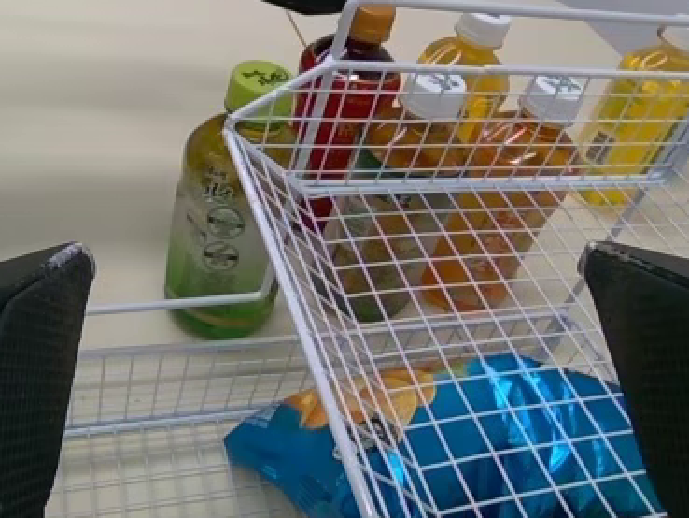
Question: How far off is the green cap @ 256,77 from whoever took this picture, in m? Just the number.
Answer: 0.304

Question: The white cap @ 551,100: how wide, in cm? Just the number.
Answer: 2.6

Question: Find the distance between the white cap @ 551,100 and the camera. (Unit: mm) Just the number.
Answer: 351

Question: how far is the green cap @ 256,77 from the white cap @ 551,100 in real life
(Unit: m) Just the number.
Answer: 0.148

